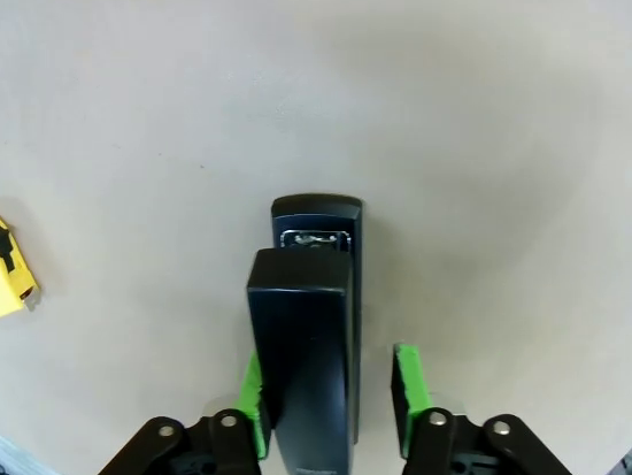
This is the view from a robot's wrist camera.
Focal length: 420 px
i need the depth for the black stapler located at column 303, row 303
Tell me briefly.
It's 10.8 cm away.
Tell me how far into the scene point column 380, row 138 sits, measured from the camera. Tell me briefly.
It's 14.1 cm away.
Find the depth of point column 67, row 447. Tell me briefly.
24.5 cm from the camera.
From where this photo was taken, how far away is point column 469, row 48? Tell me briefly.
Its depth is about 12.5 cm.
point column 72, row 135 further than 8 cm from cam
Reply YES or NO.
YES
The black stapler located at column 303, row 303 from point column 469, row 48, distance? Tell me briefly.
approx 9.9 cm
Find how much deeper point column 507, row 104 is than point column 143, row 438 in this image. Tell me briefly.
My estimate is 3.6 cm.
